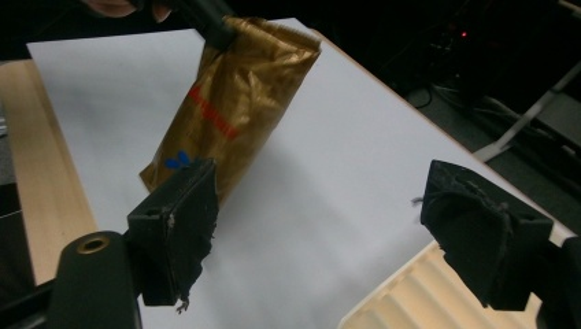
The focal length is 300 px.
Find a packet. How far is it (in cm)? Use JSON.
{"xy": [233, 103], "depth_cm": 21.1}
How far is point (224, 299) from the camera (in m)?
0.261
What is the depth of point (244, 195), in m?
0.338
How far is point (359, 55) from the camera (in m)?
1.496
